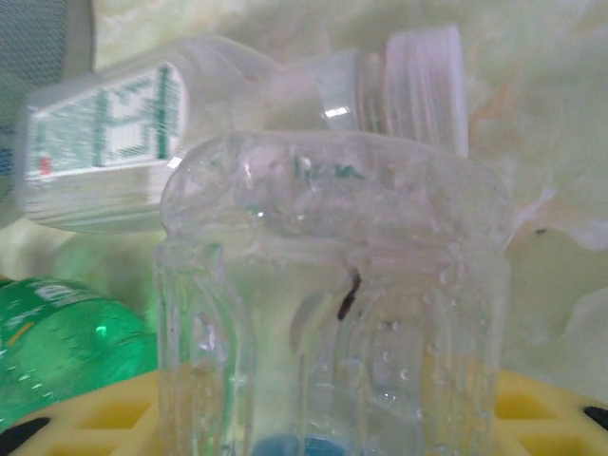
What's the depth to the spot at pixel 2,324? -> 140 mm
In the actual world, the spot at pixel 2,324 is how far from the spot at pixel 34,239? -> 109 mm
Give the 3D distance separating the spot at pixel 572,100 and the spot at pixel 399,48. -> 63 mm
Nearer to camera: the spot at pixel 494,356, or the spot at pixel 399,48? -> the spot at pixel 399,48
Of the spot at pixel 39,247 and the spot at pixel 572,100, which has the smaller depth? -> the spot at pixel 572,100
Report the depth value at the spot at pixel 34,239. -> 229 mm
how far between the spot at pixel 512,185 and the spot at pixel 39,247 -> 257 mm
